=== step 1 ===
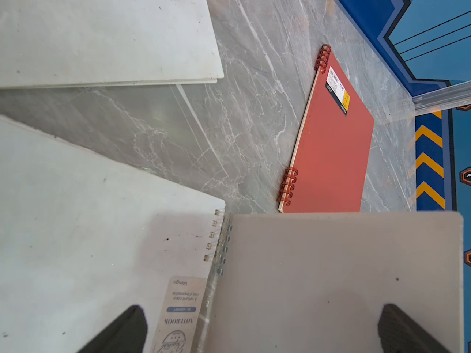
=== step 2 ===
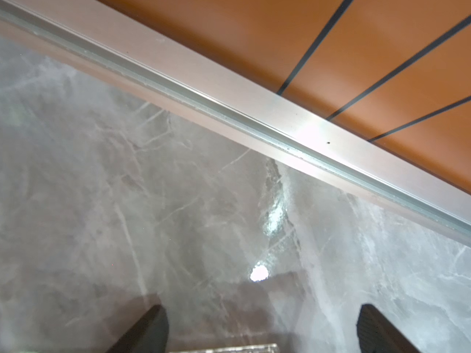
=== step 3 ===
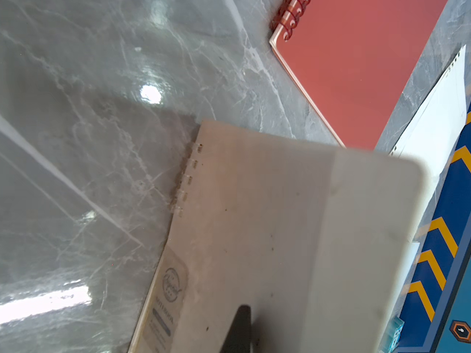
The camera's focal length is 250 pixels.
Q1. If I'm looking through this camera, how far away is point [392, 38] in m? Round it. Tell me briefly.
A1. The depth is 0.24 m.

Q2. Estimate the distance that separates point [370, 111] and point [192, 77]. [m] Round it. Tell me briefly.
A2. I'd say 0.20 m.

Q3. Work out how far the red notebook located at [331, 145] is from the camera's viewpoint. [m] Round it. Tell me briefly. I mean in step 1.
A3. I'd estimate 0.36 m.

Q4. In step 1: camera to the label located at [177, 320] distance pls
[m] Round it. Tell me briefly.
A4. Estimated at 0.20 m.

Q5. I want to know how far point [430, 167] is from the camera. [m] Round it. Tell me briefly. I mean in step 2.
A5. 0.16 m from the camera.

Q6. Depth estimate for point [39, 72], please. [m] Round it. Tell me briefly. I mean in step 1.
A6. Around 0.16 m.

